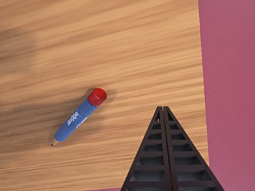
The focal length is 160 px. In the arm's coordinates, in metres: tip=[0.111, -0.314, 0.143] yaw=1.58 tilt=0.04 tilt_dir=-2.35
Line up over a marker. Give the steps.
Marker: at (80, 115)
Where the gripper would land: (160, 71)
Gap right in the picture: about -0.088 m
Gap up in the picture: about -0.051 m
Picture right, in the arm's axes = (cos(yaw), sin(yaw)) = (cos(1.58), sin(1.58)) = (-0.009, 1.000)
Picture up, in the arm's axes = (-sin(yaw), cos(yaw)) = (-1.000, -0.009)
Move = gap right * picture right + gap up * picture up = -0.088 * (-0.009, 1.000) + (-0.051) * (-1.000, -0.009) = (0.052, -0.088) m
Goal = tip + move = (0.111, -0.314) + (0.052, -0.088) = (0.163, -0.402) m
Distance to move = sqrt(0.052^2 + (-0.088)^2) = 0.102 m
Lined up to begin with (within 0.02 m)? 0.102 >= 0.02, so no
